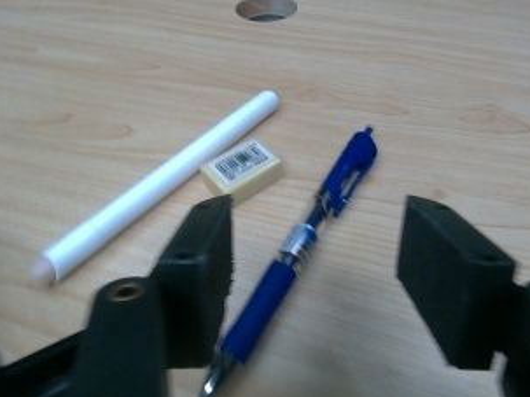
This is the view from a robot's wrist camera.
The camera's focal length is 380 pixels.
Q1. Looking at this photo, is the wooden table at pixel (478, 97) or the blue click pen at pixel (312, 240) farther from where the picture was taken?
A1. the wooden table

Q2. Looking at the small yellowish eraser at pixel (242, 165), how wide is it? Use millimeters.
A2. around 24 millimeters

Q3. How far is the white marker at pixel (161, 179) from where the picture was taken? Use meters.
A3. around 0.175 meters

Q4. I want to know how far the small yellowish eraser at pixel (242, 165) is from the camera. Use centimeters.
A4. around 17.6 centimeters

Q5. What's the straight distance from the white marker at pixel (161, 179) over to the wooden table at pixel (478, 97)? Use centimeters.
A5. around 18.8 centimeters

